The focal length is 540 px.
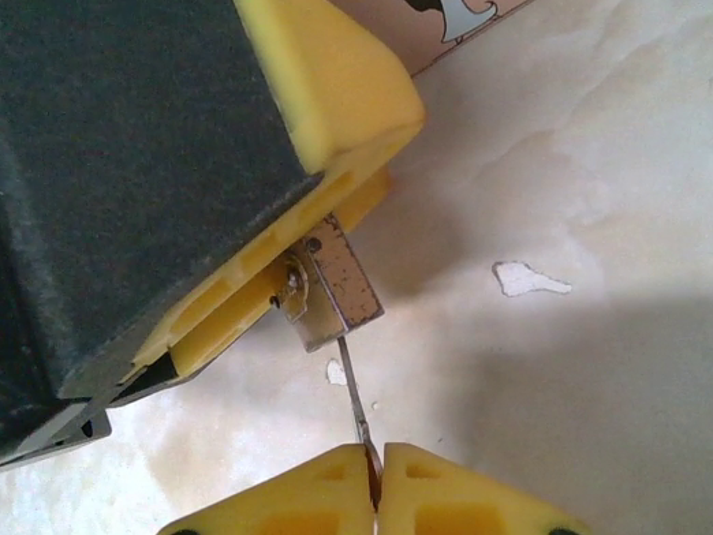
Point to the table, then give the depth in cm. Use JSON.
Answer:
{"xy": [639, 209], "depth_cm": 9.2}

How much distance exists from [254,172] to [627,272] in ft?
0.216

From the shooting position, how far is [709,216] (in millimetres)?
84

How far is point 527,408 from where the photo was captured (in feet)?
0.321

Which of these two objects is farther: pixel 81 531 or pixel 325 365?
pixel 81 531

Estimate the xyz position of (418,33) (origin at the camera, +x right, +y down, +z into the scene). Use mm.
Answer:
(14, -54, 124)

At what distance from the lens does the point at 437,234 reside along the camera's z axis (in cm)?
12.2

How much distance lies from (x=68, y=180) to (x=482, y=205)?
81mm

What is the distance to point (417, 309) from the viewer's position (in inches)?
4.75

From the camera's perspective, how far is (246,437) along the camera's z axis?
15.2 centimetres

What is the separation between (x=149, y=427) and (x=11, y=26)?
159mm

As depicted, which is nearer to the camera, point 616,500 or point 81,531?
point 616,500

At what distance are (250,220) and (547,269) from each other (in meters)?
0.063

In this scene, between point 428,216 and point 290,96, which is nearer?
point 290,96

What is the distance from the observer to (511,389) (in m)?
0.101

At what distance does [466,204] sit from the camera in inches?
4.65

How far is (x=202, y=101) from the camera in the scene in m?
0.064

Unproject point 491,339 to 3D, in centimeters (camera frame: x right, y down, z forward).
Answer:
(2.7, 1.4, 10.6)
